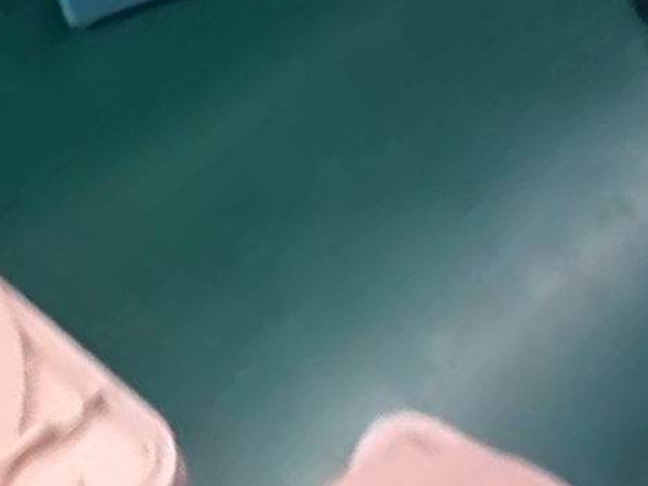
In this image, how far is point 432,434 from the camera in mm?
278

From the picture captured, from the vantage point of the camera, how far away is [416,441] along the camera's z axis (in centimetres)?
27.6

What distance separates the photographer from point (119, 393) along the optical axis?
277mm

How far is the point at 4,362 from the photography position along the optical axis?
27.1 cm

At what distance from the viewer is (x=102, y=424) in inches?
10.68

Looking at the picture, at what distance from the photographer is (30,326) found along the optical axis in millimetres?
279
